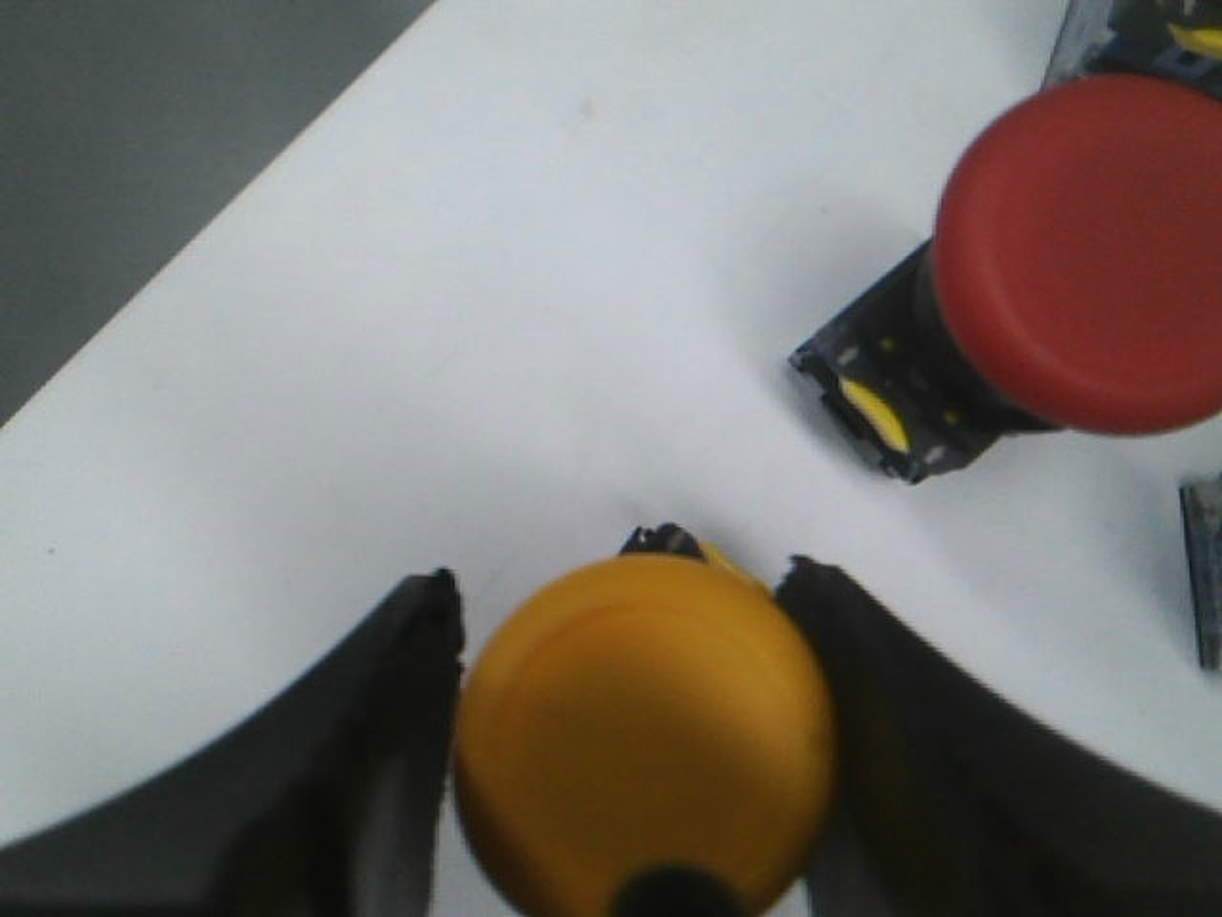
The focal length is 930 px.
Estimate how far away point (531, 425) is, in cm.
17.0
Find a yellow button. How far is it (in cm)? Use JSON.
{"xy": [646, 707], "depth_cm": 9.2}
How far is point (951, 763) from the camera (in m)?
0.07
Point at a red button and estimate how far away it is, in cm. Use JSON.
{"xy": [1079, 218], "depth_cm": 9.7}
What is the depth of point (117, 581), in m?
0.17
